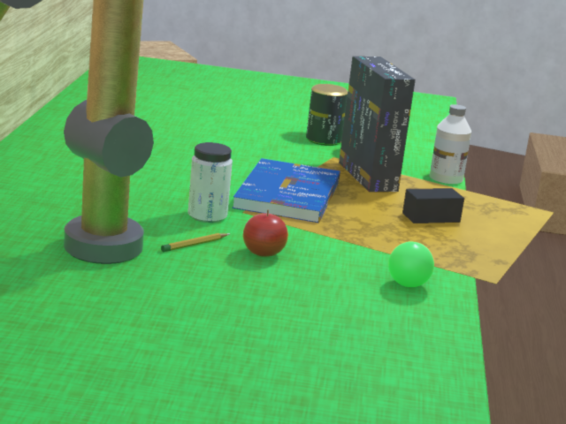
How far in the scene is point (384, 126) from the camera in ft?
6.358

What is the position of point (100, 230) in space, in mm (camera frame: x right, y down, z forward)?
(-263, 27, 1588)

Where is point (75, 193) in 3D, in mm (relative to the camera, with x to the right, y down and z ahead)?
(-344, -30, 1828)

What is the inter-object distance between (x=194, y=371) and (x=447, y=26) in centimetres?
401.2

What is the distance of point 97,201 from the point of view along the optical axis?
157.2 cm

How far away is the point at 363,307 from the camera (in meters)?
1.538

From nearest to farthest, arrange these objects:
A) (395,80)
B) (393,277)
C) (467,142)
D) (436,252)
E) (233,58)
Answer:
(393,277) → (436,252) → (395,80) → (467,142) → (233,58)

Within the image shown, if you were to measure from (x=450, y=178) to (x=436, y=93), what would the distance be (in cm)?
321.6

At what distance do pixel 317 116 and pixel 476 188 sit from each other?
2579 millimetres

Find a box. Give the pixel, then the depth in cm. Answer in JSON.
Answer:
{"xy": [432, 205], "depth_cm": 185.5}

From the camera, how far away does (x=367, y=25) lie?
5.224 metres

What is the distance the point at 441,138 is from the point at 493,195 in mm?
2611

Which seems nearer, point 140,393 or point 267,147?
point 140,393

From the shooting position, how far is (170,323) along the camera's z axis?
143.6 cm

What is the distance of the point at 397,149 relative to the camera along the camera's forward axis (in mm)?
1964

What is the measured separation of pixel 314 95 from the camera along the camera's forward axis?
2.187m

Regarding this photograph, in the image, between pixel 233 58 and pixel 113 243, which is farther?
pixel 233 58

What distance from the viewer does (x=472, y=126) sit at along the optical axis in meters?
5.212
